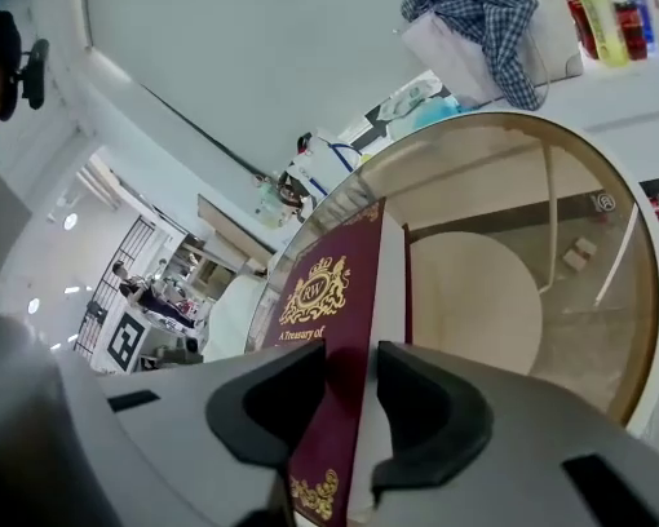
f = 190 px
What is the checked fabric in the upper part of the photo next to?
Some colorful bottles
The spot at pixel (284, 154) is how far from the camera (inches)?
36 inches.
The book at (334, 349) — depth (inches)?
4 inches.
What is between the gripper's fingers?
A maroon book
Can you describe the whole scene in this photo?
A gripper with black fingertips is at a maroon hardcover with gold decoration, above a round glass tabletop. Bottles and a checked cloth lie near the top right. At the left, a bright room stretches back with a person, ceiling lights and a barred gate or window.
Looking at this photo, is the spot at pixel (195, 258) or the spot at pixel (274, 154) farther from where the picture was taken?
The spot at pixel (195, 258).
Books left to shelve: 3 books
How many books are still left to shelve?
3 books
